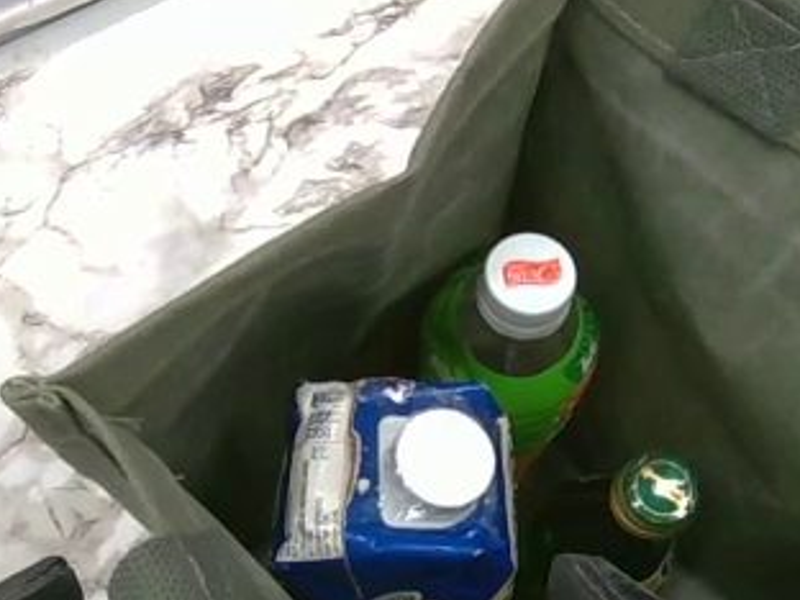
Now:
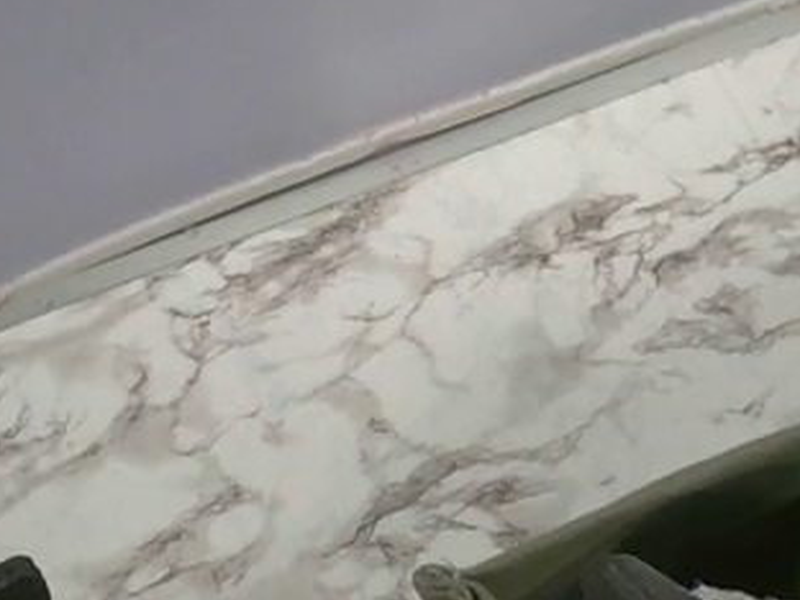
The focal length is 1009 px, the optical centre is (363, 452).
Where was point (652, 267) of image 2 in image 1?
[283, 133]
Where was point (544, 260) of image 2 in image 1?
[178, 136]
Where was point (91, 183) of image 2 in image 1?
out of view
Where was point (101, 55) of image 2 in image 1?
out of view
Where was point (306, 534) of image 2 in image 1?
out of view
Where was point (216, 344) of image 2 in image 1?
out of view
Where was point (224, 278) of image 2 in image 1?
out of view
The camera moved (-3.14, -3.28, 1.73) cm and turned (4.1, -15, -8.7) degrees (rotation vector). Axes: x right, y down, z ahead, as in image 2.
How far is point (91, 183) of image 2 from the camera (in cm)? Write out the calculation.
Same point in image 1: out of view, so can't triangulate
Estimated depth: about 62.5 cm
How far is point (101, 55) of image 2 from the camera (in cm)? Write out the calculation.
Same point in image 1: out of view, so can't triangulate
Estimated depth: about 54.5 cm
